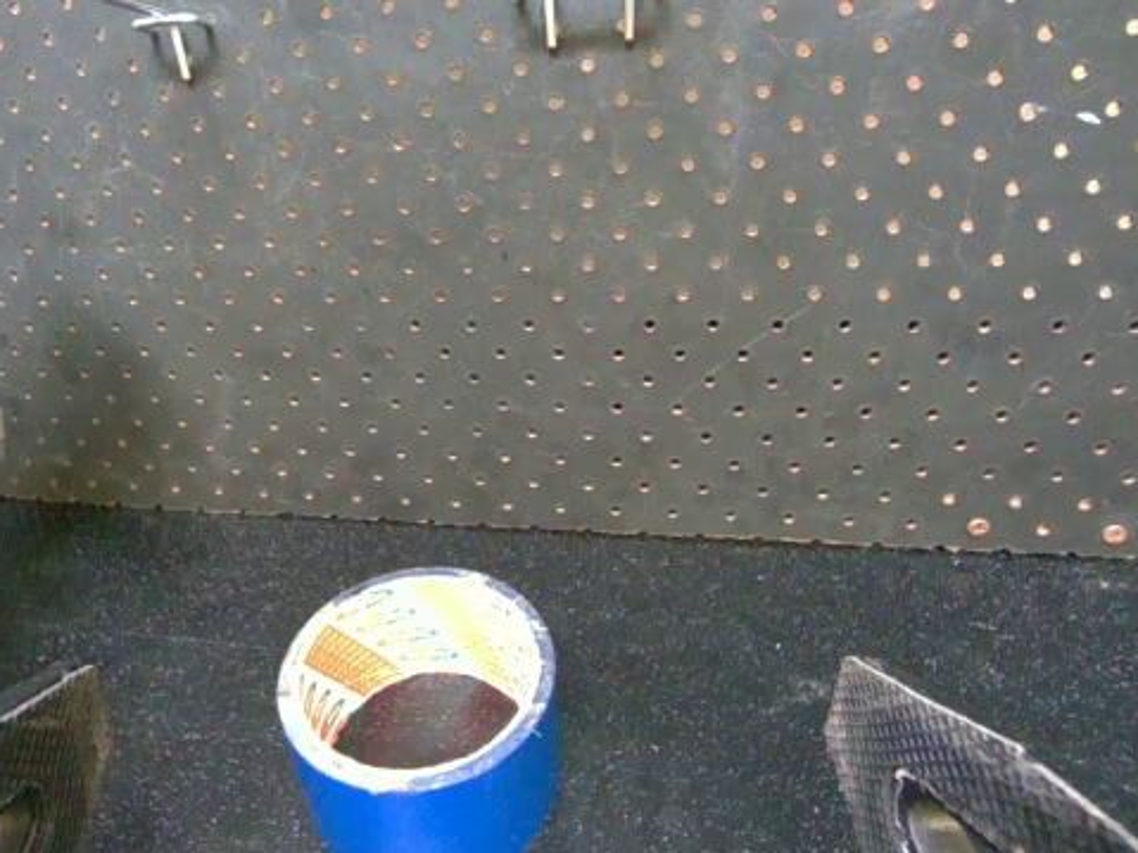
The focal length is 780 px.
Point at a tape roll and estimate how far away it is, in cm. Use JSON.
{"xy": [416, 678], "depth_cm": 30.9}
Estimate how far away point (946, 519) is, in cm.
34.0
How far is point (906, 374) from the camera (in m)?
0.32
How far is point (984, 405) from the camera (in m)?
0.32
